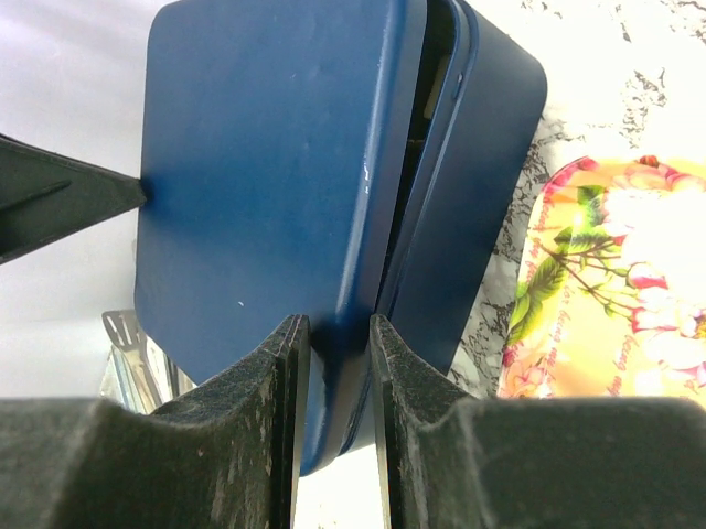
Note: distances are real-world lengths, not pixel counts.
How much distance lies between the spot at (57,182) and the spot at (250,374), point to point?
18.8 cm or so.
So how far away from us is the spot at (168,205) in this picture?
Looks like 22.9 cm.
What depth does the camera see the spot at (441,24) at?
I'd estimate 13.8 cm.
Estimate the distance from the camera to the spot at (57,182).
Approximately 21.3 cm.
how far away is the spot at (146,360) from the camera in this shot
Looks like 46.8 cm.
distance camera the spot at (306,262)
Around 15.1 cm.
